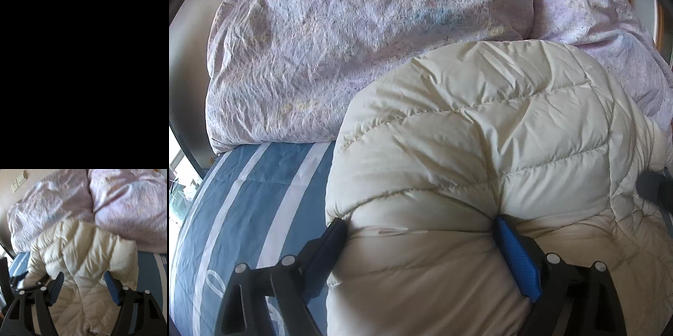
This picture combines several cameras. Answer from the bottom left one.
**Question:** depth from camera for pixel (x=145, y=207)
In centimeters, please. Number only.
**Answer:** 13.5

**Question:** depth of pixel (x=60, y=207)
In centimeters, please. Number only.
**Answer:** 22.7

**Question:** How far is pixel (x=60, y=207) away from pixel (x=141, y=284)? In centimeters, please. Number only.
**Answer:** 32.5

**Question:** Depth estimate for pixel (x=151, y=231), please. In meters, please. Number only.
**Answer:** 0.167

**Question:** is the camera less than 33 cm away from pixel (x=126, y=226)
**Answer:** Yes

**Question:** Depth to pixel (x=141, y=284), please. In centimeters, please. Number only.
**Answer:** 14.7

